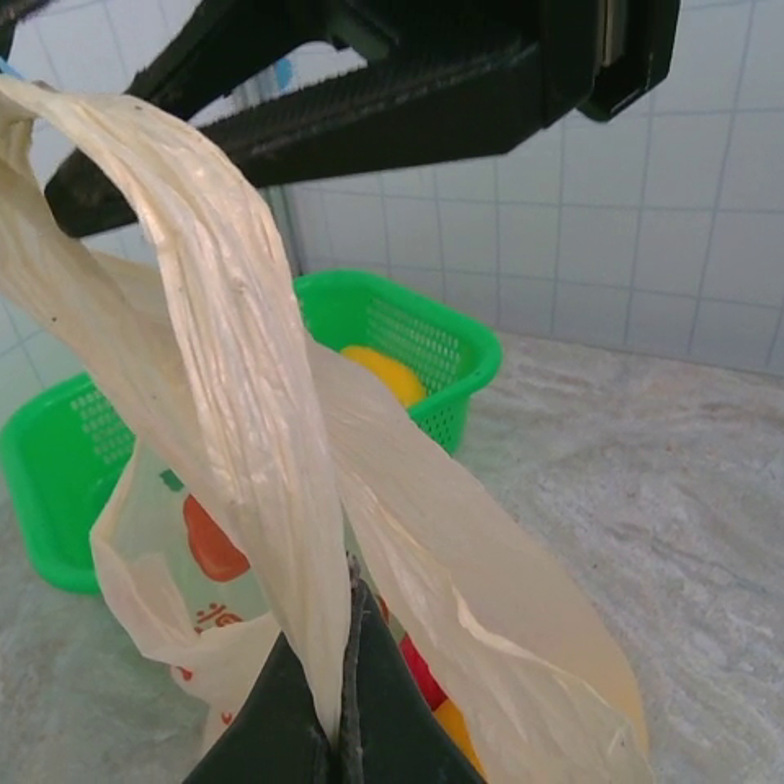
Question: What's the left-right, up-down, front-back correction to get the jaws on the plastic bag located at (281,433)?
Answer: 1 cm to the left, 4 cm up and 1 cm back, relative to the hand.

